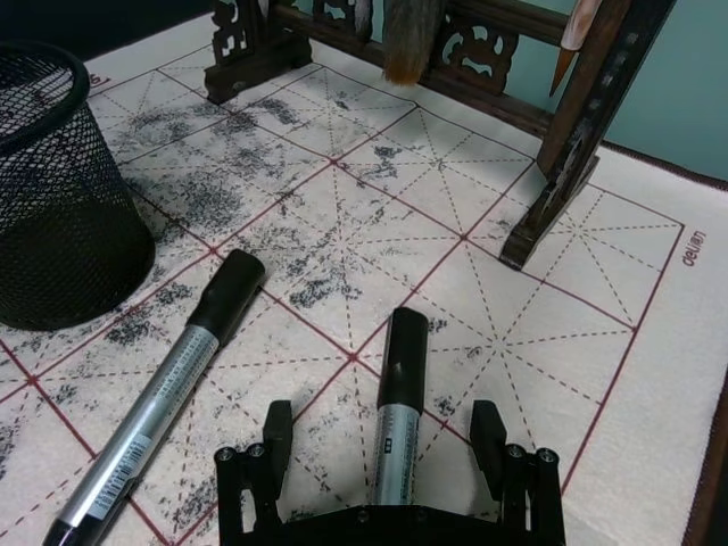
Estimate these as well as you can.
Depth to the spot at pixel 621,341, please. Roughly is fine.
The camera sees the spot at pixel 621,341 at a depth of 0.22 m.
which one is more distant the spot at pixel 148,465 or the spot at pixel 622,312
Seen from the camera, of the spot at pixel 148,465 and the spot at pixel 622,312 the further one is the spot at pixel 622,312.
Answer this for the image: the spot at pixel 609,369 closer to the camera than the spot at pixel 222,73? Yes or no?
yes
